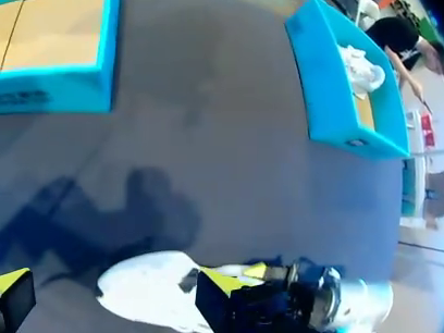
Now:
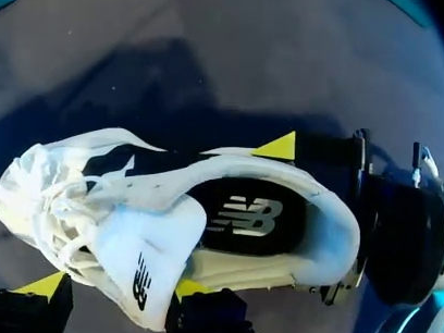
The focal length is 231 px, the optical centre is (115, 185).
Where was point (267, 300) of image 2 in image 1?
out of view
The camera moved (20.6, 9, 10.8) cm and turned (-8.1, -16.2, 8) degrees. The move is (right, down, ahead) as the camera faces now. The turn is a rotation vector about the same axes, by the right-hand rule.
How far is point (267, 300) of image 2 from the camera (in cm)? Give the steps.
Same point in image 1: out of view, so can't triangulate
Depth by eye ≈ 18.6 cm
